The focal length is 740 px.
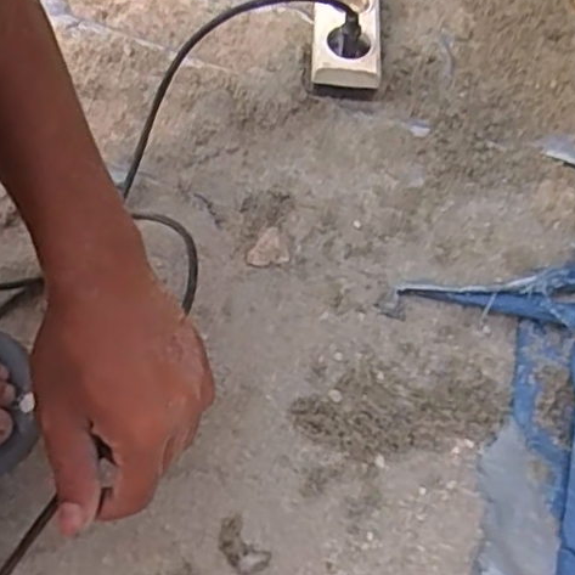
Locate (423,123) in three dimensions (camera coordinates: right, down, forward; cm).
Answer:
(11.9, -14.4, 62.0)

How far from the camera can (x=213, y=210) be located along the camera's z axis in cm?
61.0

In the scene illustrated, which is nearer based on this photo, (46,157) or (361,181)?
(46,157)

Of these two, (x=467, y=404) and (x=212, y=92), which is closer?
(x=467, y=404)

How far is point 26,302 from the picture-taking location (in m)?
0.58

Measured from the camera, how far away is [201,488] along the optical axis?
1.668ft

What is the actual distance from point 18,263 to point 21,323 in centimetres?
5.0

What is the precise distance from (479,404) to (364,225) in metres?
0.17

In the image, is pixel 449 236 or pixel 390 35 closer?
pixel 449 236

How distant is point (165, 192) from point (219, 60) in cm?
14.0

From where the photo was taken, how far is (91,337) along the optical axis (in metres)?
0.37

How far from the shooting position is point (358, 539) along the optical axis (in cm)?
50.1

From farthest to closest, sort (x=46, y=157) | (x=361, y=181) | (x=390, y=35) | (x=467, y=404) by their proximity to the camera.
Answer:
1. (x=390, y=35)
2. (x=361, y=181)
3. (x=467, y=404)
4. (x=46, y=157)

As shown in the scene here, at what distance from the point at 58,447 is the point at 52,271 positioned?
8.6cm

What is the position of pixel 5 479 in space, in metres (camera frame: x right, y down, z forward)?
(-0.179, 0.120, 0.524)

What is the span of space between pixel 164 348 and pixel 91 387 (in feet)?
0.13

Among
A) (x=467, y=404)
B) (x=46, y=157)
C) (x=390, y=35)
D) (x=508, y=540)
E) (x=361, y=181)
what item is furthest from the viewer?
(x=390, y=35)

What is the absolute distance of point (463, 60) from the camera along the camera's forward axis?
2.160ft

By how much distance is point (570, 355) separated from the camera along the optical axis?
1.806 ft

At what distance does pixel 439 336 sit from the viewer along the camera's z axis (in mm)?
573

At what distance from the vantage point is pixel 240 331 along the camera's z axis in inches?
22.37

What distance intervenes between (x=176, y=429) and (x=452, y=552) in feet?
0.69

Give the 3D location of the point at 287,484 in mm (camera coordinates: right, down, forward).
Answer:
(2, 128, 515)
